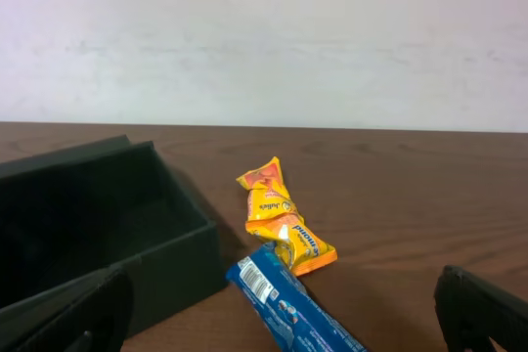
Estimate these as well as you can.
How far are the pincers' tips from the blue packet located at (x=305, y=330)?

approximately 0.144 meters

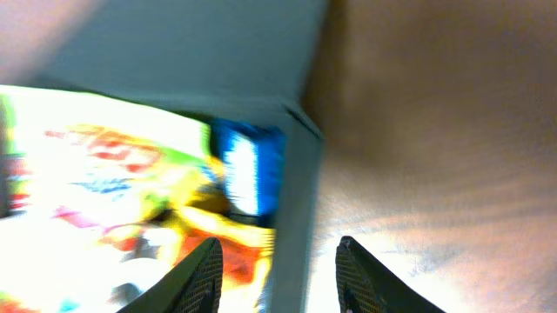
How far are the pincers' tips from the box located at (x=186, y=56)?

approximately 0.210 meters

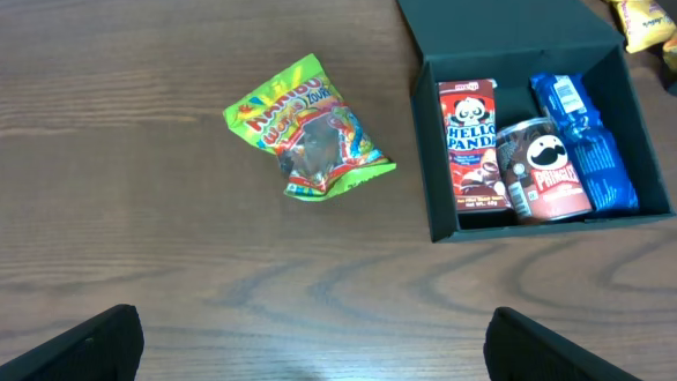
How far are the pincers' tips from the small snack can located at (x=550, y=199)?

approximately 0.345 meters

